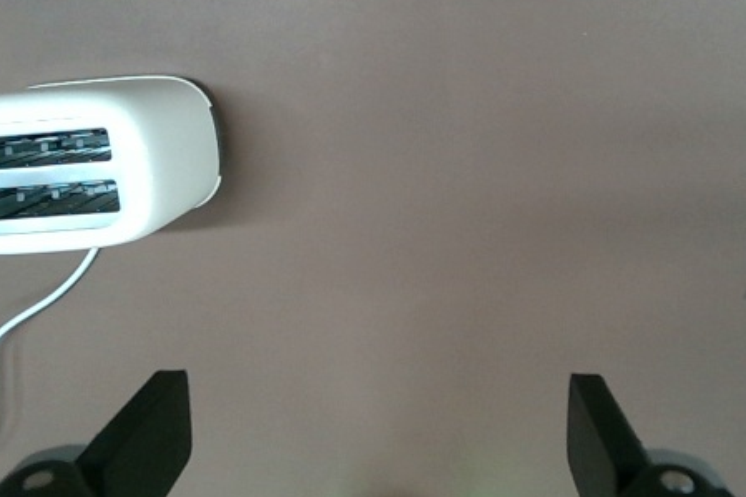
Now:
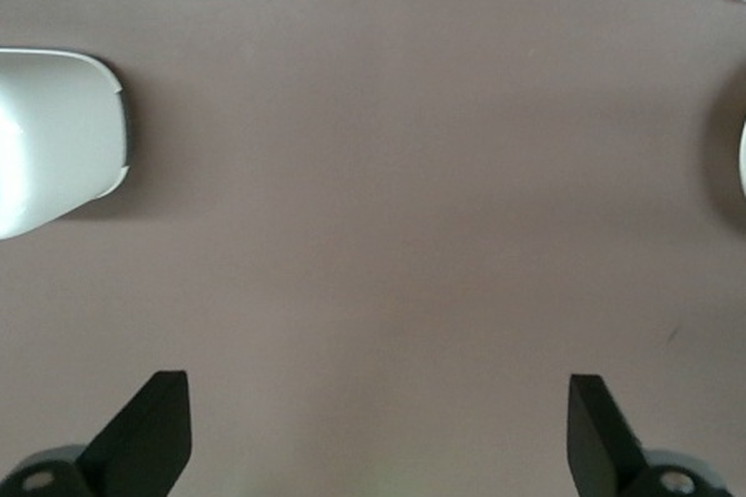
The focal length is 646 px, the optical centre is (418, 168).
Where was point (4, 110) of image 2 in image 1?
[127, 123]
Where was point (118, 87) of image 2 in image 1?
[209, 103]
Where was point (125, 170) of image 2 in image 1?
[219, 179]
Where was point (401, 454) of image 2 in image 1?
[495, 432]
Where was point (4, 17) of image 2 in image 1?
[103, 51]
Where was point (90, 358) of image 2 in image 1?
[196, 361]
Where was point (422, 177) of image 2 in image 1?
[494, 160]
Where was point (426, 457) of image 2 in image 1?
[519, 433]
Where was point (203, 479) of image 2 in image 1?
[308, 471]
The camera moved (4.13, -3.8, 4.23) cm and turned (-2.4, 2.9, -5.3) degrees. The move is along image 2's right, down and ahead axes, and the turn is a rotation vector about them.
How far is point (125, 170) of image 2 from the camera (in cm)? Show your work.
In image 1: (219, 179)
Lens distortion: small
Corrected for the turn = (219, 179) rotated by (2.4, -2.9, 5.3) degrees = (184, 132)
Shift in x = 184 - 125 = 59 px
Pixels from centre = 184 - 418 = -234 px
Depth = (focal length * move right - pixels from centre * move ahead) / shift = (646 * 4.13 - (-234) * 4.23) / 59 = (2667.98 - (-989.82)) / 59 = 3657.8 / 59 = 62.0 cm
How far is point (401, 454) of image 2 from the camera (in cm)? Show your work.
In image 1: (495, 432)
Lens distortion: small
Corrected for the turn = (495, 432) rotated by (2.4, -2.9, 5.3) degrees = (438, 404)
Shift in y = 404 - 454 = -50 px
Pixels from centre = 404 - 168 = 236 px
Depth = (focal length * move down - pixels from centre * move ahead) / shift = (646 * (-3.8) - 236 * 4.23) / (-50) = (-2454.8 - 998.28) / (-50) = -3453.08 / (-50) = 69.1 cm
